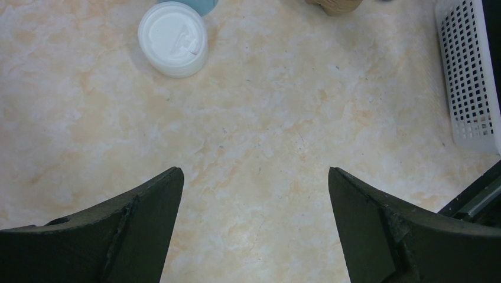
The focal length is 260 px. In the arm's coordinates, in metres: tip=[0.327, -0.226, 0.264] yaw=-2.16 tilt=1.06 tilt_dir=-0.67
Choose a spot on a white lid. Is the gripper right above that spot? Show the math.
White lid: at (171, 32)
Where the gripper would land: (233, 183)
Error right in the image ~ -0.093 m
Error up in the image ~ 0.205 m
Image right, in the arm's axes = (cos(yaw), sin(yaw)) = (cos(-2.16), sin(-2.16)) = (-0.556, -0.831)
Image up, in the arm's axes = (-sin(yaw), cos(yaw)) = (0.831, -0.556)
Move = error right * image right + error up * image up = -0.093 * (-0.556, -0.831) + 0.205 * (0.831, -0.556) = (0.222, -0.037) m
Target = tip + move = (0.327, -0.226) + (0.222, -0.037) = (0.549, -0.263) m
Length of the move = sqrt(0.222**2 + (-0.037)**2) = 0.225 m
Lined up (within 0.02 m)? 0.225 >= 0.02, so no
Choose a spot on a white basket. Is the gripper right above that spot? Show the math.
White basket: at (472, 94)
Where the gripper would land: (233, 183)
Error right in the image ~ 0.377 m
Error up in the image ~ 0.140 m
Image right, in the arm's axes = (cos(yaw), sin(yaw)) = (cos(-2.16), sin(-2.16)) = (-0.556, -0.831)
Image up, in the arm's axes = (-sin(yaw), cos(yaw)) = (0.831, -0.556)
Move = error right * image right + error up * image up = 0.377 * (-0.556, -0.831) + 0.140 * (0.831, -0.556) = (-0.093, -0.391) m
Target = tip + move = (0.327, -0.226) + (-0.093, -0.391) = (0.234, -0.617) m
Length of the move = sqrt((-0.093)**2 + (-0.391)**2) = 0.402 m
Lined up (within 0.02 m)? 0.402 >= 0.02, so no
